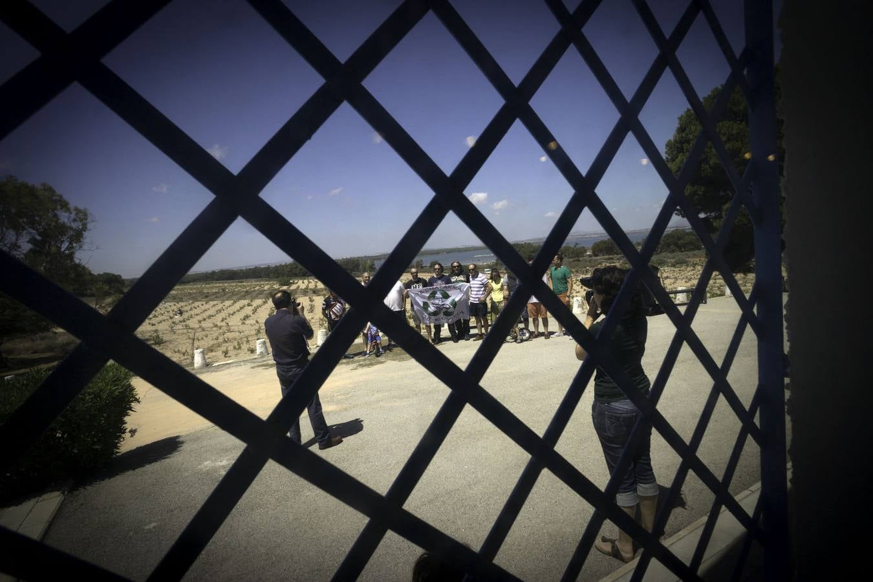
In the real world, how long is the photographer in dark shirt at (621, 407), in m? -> about 1.76 meters
